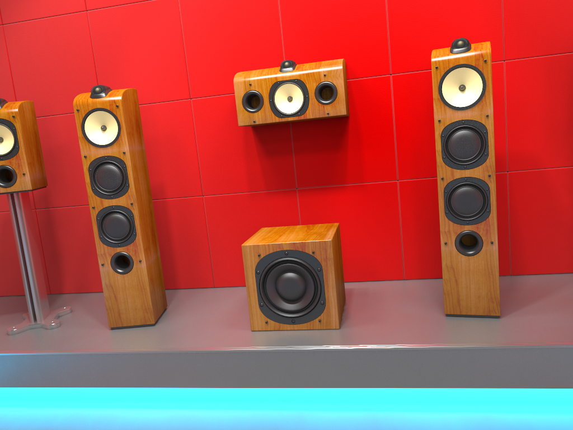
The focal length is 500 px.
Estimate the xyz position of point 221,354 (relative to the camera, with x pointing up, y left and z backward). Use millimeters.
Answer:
(-522, 242, -1857)

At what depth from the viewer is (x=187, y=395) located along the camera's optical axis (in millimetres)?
2054

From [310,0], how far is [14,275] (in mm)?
2257

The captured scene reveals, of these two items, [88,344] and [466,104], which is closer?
[466,104]

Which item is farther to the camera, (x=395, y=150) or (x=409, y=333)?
(x=395, y=150)

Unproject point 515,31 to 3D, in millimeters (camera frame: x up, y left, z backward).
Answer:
(815, -1016, -2200)

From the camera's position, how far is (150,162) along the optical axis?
8.61 ft

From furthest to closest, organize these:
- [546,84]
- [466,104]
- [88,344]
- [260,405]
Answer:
[546,84] → [88,344] → [260,405] → [466,104]

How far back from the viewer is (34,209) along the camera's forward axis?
2.81 meters

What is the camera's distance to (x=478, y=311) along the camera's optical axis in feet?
6.27

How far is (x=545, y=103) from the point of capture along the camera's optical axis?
2.23 metres

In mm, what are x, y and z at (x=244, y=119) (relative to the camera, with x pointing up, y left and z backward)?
(434, 192, -2260)

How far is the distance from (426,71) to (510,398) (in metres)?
1.43

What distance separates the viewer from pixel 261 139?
8.18 feet

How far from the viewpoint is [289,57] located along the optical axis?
2.40 meters

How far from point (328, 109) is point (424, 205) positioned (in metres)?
0.67

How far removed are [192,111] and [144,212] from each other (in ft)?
2.10

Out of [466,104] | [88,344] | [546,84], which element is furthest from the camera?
[546,84]

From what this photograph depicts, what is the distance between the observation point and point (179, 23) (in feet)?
8.11

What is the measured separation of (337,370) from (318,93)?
1.16 m

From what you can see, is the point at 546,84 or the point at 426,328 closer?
the point at 426,328

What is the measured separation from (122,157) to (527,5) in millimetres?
1869

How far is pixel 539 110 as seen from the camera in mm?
2235
